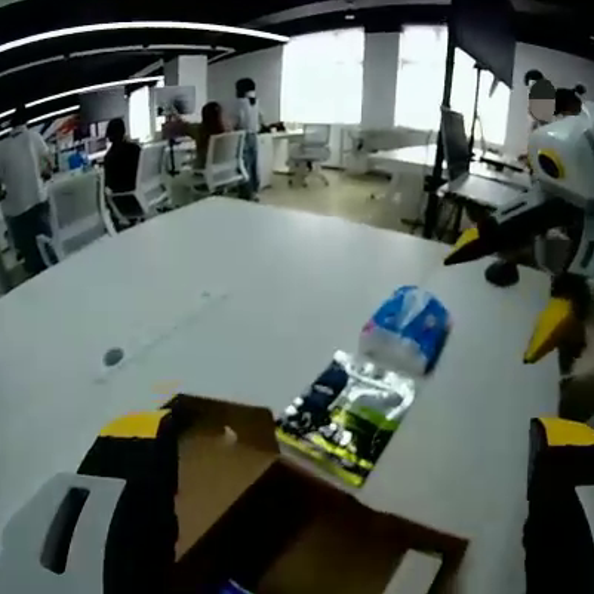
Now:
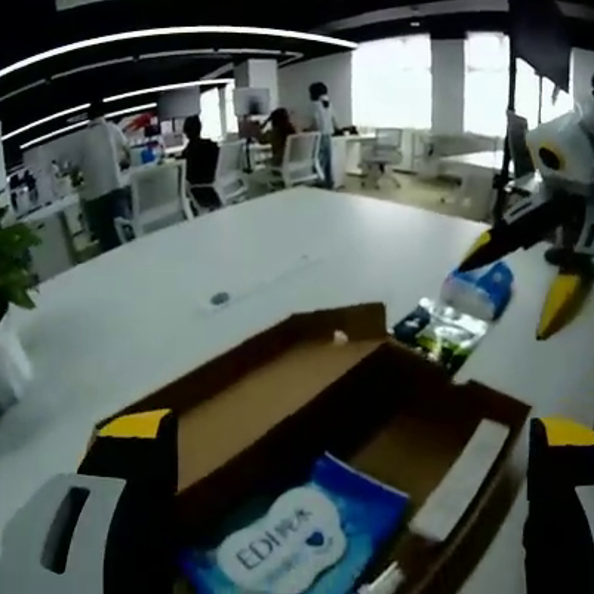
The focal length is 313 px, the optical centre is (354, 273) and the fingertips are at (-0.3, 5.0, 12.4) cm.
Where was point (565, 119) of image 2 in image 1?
[567, 127]
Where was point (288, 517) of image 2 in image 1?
out of view
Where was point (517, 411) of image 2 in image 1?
[449, 543]
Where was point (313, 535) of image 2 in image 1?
out of view
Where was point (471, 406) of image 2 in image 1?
[394, 534]
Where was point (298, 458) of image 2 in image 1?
[202, 588]
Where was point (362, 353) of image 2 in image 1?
[250, 476]
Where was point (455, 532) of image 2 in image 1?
out of view
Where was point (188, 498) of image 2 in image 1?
out of view
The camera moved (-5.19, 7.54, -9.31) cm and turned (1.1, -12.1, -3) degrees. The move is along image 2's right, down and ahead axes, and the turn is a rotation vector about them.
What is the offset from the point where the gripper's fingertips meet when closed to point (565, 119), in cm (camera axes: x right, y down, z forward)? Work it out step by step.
In image 1: (567, 127)
Lens distortion: too large to triangulate
Depth ≈ 19.1 cm
Right of the camera ≈ 17.3 cm
Down from the camera ≈ -12.7 cm
From the fingertips = (right, down, depth) − fingertips = (17.3, -12.7, 19.1) − (-0.3, 5.0, 12.4) = (17.6, -17.7, 6.7) cm
Between the fingers? no
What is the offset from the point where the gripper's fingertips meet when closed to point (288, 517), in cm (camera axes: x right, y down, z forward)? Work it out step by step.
In image 1: out of view, so can't triangulate
Depth ≈ 19.0 cm
Right of the camera ≈ -5.3 cm
Down from the camera ≈ 19.5 cm
From the fingertips = (right, down, depth) − fingertips = (-5.3, 19.5, 19.0) − (-0.3, 5.0, 12.4) = (-5.0, 14.5, 6.6) cm
Between the fingers? no
